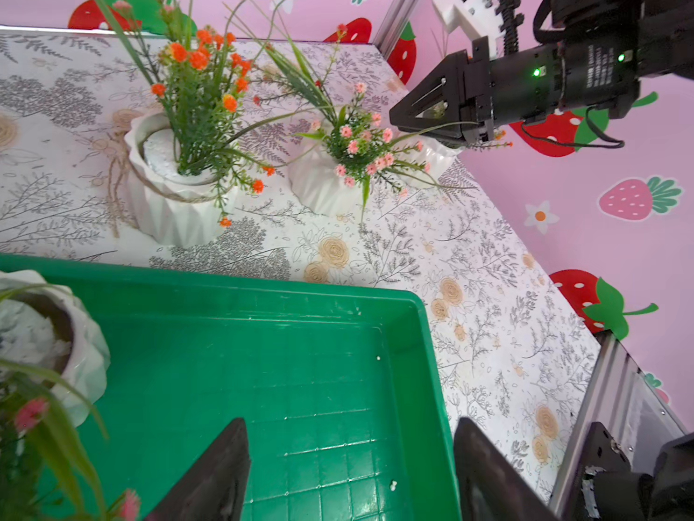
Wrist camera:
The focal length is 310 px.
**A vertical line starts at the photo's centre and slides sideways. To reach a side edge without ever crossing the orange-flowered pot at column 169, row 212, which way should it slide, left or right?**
right

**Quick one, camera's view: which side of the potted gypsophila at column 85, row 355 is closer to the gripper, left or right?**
right

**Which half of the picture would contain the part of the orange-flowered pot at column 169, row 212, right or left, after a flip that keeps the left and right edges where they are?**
left

